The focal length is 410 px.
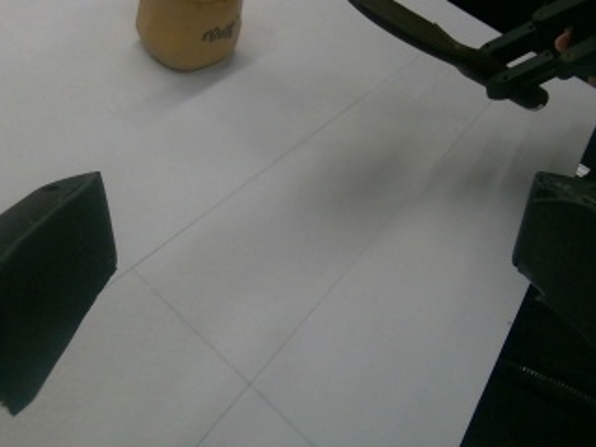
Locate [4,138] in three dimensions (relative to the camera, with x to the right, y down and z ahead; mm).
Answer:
(-188, -54, 253)

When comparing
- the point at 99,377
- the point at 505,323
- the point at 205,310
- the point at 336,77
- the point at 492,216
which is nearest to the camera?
the point at 99,377

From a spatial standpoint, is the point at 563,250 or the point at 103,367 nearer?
the point at 563,250

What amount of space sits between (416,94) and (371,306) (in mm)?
245

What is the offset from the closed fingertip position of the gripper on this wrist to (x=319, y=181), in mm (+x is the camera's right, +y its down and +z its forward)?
(14, -27, 197)

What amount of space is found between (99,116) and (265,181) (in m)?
0.127

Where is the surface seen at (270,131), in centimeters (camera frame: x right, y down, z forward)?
(-2.2, -7.3, 32.2)

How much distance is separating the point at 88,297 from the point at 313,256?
0.198m

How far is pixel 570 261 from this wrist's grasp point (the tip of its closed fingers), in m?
0.059

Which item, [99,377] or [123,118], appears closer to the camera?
[99,377]

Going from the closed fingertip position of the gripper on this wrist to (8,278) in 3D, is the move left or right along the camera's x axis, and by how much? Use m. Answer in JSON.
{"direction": "left", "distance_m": 0.044}

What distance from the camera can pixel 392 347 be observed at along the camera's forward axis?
245 mm

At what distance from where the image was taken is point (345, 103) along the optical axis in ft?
1.204

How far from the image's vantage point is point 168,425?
0.624 ft

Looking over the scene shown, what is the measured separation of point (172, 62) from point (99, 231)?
0.280 meters

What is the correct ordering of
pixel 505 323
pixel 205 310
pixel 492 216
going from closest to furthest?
pixel 205 310, pixel 505 323, pixel 492 216

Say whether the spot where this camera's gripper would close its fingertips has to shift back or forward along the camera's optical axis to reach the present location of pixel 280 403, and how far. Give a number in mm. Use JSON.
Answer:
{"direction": "forward", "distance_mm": 102}

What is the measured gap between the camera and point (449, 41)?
250mm

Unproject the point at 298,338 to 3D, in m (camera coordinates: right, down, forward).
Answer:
(0.000, 0.066, 0.233)

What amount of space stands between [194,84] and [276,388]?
242 millimetres

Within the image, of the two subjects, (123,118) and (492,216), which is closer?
(123,118)

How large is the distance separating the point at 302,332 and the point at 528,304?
0.570ft

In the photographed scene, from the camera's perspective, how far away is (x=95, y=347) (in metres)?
0.201

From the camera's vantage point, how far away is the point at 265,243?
0.263m

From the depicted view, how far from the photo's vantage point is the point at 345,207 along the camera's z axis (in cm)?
29.8

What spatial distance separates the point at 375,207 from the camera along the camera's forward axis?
30.5cm

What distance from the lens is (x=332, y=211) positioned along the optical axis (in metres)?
0.292
